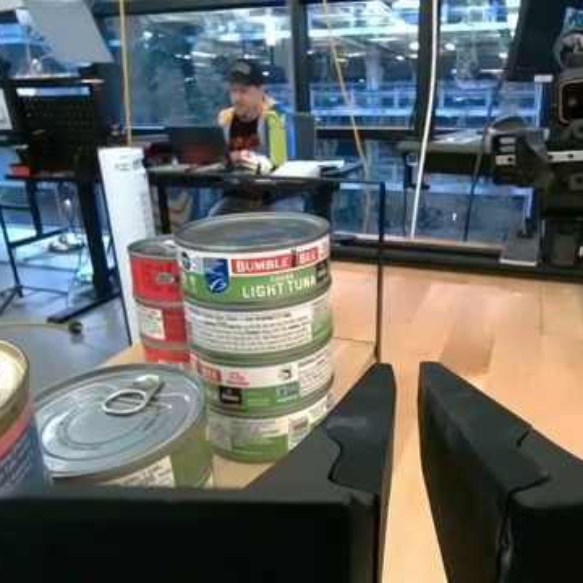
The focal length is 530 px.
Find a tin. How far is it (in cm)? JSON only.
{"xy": [138, 447], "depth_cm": 21.9}
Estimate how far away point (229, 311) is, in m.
0.268
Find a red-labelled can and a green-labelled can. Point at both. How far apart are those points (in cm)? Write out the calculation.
Red-labelled can: at (153, 251), depth ≈ 35.0 cm
Green-labelled can: at (253, 253), depth ≈ 26.0 cm
Gap across the image ≈ 8.6 cm
Depth gap = 35.0 - 26.0 = 9.0 cm
Total distance = √(gap across the image² + depth gap²) = √(8.6² + 9.0²) = 12.4 cm
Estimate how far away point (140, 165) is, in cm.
186.0
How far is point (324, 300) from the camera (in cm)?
29.5
